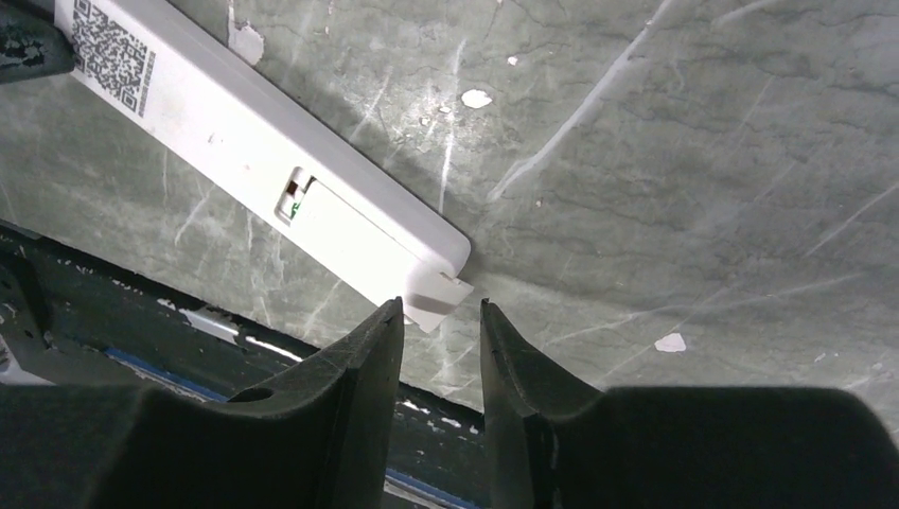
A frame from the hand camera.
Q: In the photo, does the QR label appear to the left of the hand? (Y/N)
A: Y
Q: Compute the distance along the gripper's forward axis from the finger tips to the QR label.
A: 6.2 centimetres forward.
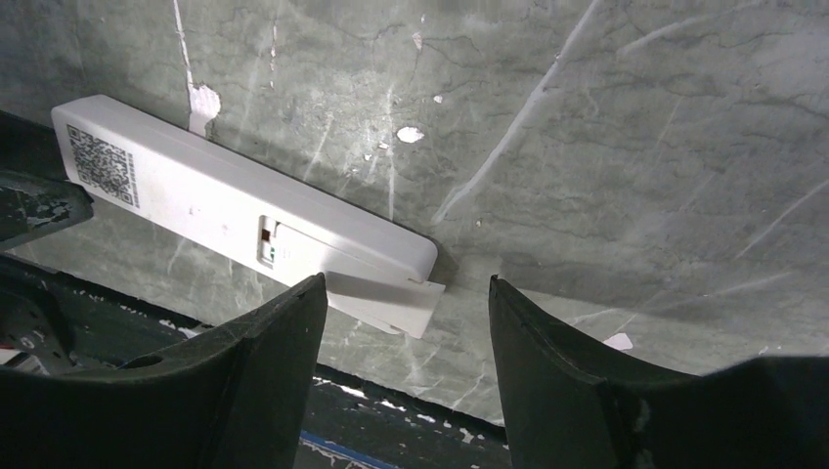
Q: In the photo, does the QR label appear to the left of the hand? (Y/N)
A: Y
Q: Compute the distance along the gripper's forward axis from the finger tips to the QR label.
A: 3.8 centimetres forward.
